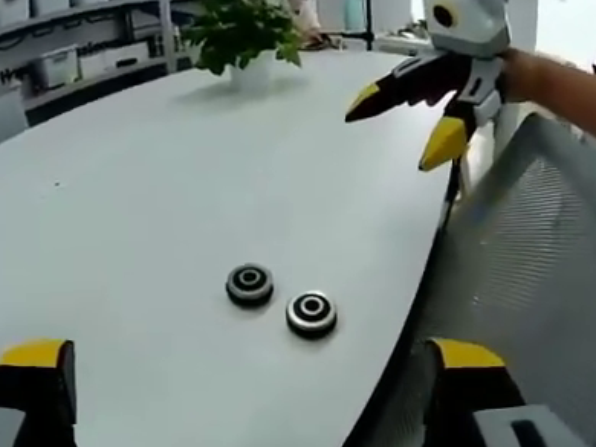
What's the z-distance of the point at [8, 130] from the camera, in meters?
0.775 meters
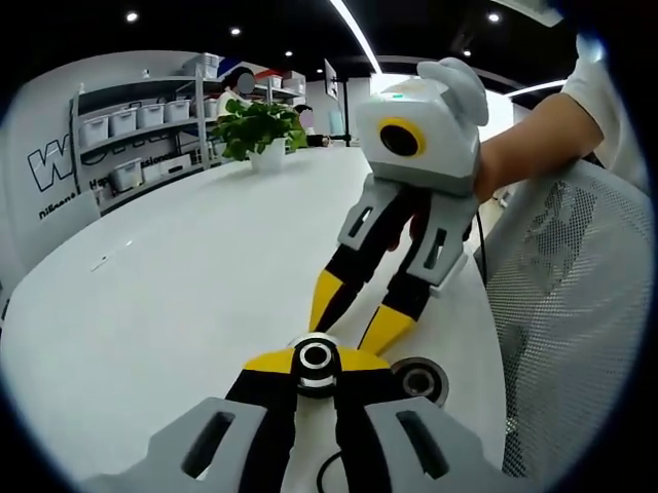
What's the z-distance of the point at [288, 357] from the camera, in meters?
0.097 meters
